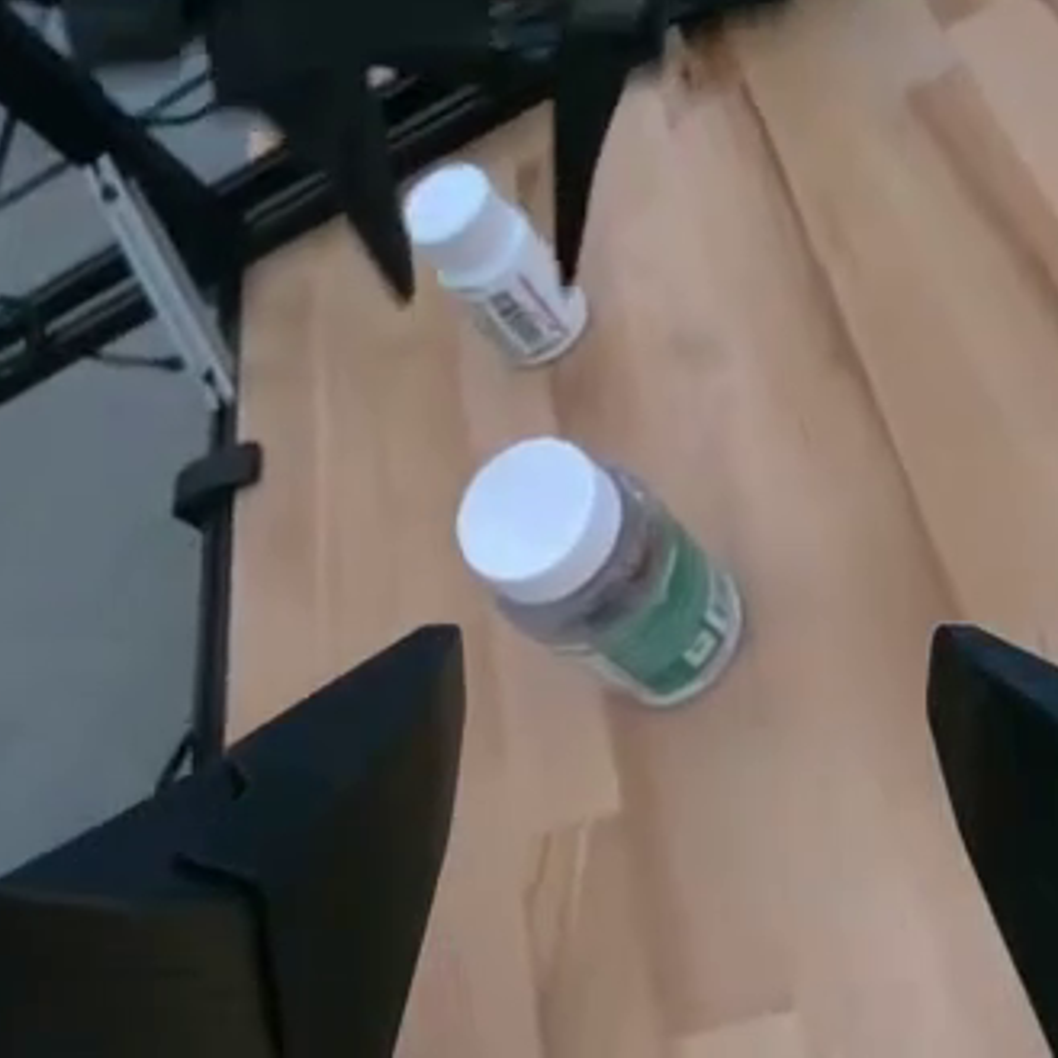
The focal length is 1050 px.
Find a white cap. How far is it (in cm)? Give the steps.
Position in the image: (541, 506)
Edges: (482, 578), (596, 465)
Size in pixels = √((596 - 482)² + (578 - 465)²) = 161 px
True size ≈ 4.9 cm
Depth = focal length × true size / size in pixels = 1050 × 4.9 / 161 = 32.0 cm
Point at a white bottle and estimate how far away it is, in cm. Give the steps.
Position in the image: (477, 239)
Edges: (419, 181), (571, 346)
Size in pixels = √((571 - 419)² + (346 - 181)²) = 224 px
True size ≈ 10.4 cm
Depth = focal length × true size / size in pixels = 1050 × 10.4 / 224 = 48.8 cm
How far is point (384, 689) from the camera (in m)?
0.088
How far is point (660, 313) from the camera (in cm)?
49.3
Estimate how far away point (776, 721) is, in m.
0.377
